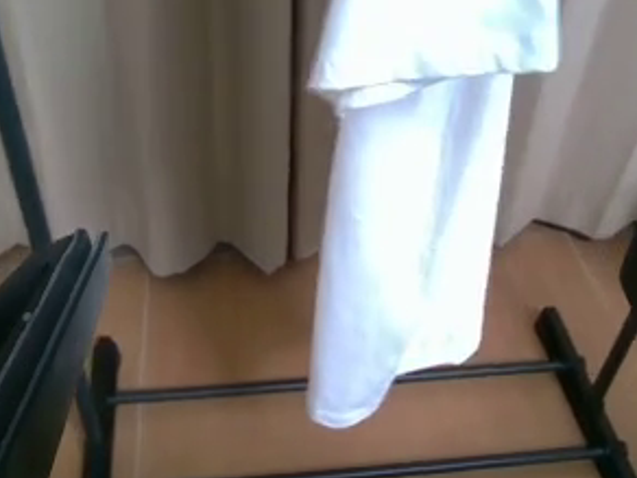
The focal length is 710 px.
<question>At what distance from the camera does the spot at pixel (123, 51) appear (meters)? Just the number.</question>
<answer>1.033</answer>
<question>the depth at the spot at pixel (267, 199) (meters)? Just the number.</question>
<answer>1.201</answer>
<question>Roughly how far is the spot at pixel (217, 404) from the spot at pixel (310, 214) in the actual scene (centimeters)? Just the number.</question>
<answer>36.5</answer>
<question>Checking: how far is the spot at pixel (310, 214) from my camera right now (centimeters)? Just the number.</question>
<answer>125.4</answer>
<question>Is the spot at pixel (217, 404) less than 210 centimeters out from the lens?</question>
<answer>Yes</answer>
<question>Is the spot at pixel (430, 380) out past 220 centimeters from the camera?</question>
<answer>No</answer>
